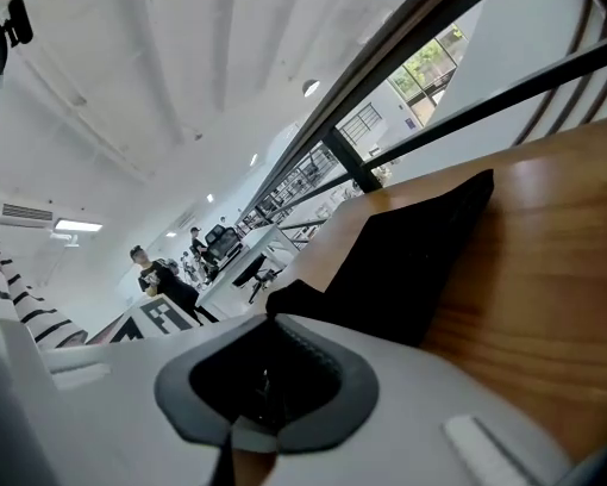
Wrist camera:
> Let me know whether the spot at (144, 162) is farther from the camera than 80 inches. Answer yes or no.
yes
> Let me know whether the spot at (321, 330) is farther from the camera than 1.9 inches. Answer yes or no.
yes
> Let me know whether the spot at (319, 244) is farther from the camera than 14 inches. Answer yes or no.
yes
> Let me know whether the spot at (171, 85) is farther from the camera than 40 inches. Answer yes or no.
yes
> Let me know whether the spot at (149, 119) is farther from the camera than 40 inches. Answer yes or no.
yes
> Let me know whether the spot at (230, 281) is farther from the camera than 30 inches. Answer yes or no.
yes
